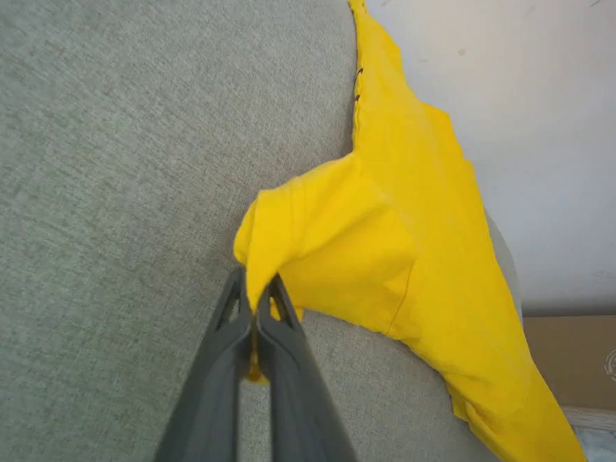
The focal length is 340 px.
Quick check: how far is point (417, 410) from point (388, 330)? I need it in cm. 8.4
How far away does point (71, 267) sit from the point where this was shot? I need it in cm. 11.6
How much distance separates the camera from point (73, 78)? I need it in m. 0.123
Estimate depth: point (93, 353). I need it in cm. 11.9
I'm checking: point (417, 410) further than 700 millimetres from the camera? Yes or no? no
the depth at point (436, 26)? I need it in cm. 49.4
